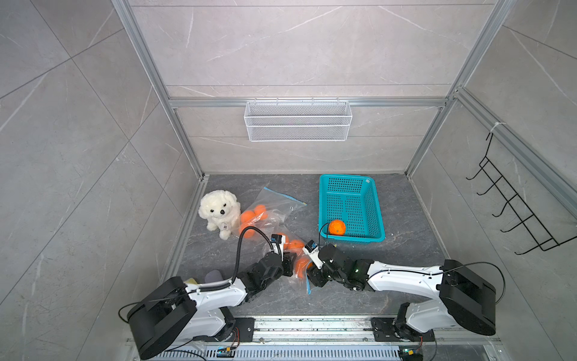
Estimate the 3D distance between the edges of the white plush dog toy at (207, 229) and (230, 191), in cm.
23.3
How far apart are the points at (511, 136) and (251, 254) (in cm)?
98.4
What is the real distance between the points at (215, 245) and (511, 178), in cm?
110.4
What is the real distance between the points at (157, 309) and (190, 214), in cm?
71.4
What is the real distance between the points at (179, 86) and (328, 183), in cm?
78.3
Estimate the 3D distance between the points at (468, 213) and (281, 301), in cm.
80.2
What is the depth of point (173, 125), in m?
0.997
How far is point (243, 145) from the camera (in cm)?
113.4
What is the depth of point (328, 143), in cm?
111.8
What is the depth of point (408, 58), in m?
0.819
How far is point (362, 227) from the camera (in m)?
1.006
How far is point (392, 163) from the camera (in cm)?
122.3
